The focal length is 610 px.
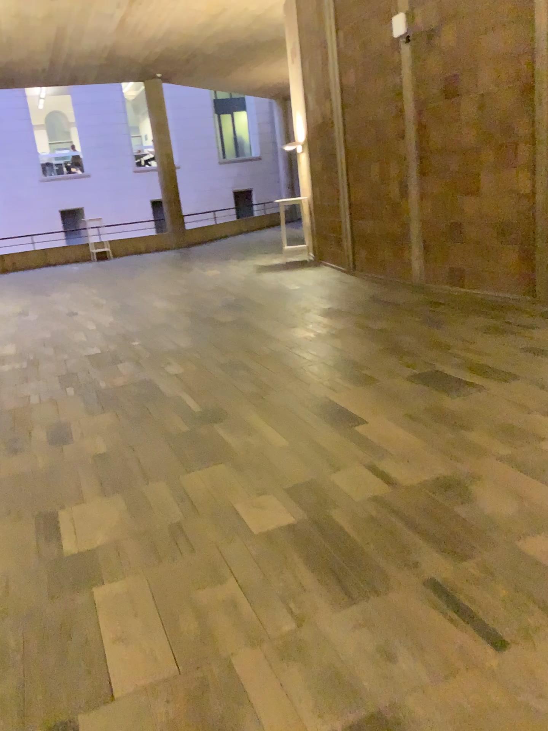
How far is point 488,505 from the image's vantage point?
2.61 meters

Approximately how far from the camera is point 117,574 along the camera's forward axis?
2.46 metres

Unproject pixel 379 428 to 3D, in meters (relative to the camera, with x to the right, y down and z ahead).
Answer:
(0.62, 0.41, 3.54)

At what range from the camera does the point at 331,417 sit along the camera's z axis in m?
3.78

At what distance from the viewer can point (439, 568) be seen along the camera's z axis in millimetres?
2230

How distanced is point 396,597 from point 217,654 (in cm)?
64

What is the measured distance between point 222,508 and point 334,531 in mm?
573

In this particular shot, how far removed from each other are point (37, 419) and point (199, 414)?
48.4 inches

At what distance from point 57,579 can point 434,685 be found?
1529mm

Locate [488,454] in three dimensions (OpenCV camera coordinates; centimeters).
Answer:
(109, 49, 308)

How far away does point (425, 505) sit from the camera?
2.66 metres

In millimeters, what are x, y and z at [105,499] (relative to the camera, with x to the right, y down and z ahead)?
(-847, 720, 3076)

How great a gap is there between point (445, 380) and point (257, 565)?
7.72 feet

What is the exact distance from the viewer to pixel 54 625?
2.18 metres

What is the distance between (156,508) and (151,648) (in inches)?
37.7

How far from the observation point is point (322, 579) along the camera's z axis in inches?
88.7

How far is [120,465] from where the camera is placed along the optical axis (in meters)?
3.46

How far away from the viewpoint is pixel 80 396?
4781mm
